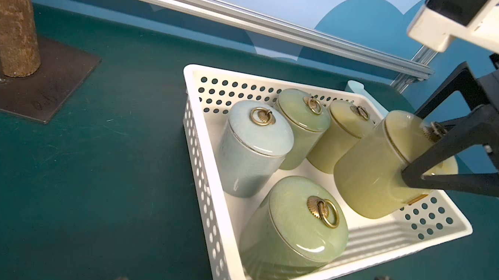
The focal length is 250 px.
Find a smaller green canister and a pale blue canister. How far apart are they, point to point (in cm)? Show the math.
Smaller green canister: pixel (302, 119), depth ≈ 30.7 cm
Pale blue canister: pixel (256, 146), depth ≈ 24.8 cm
Offset across the image ≈ 6.5 cm
Depth offset = 30.7 - 24.8 = 5.9 cm
Distance = √(offset across the image² + depth offset²) = √(6.5² + 5.9²) = 8.8 cm
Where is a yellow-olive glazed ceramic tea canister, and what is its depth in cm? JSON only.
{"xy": [368, 169], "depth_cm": 24.1}
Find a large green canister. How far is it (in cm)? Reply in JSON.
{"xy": [295, 230], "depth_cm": 19.7}
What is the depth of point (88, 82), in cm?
32.9
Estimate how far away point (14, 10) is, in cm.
24.6
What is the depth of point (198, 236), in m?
0.26
